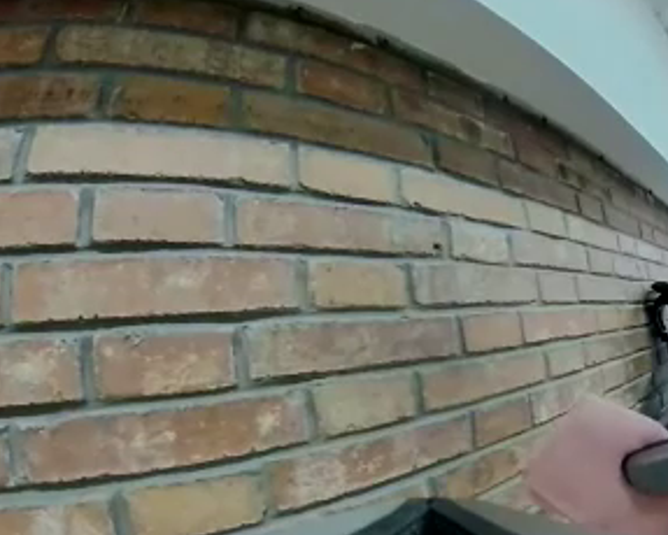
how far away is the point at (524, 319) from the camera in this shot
about 44.0 centimetres

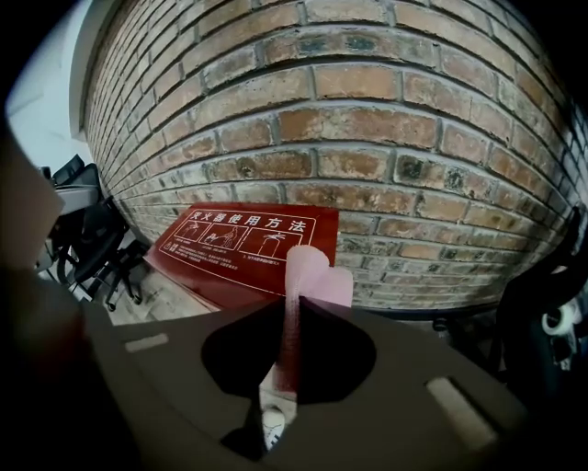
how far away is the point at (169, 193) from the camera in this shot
about 36.5 centimetres

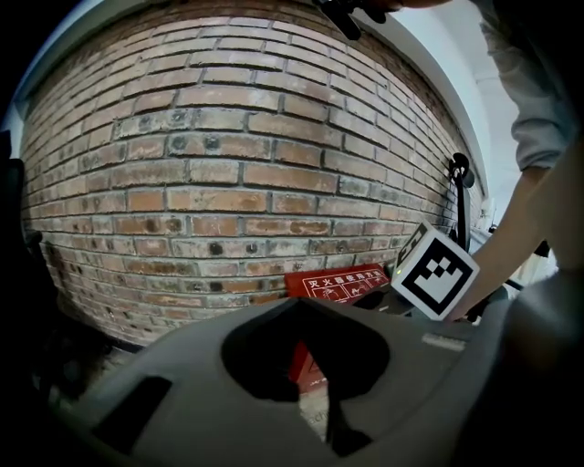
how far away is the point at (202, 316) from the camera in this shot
about 35.6 centimetres

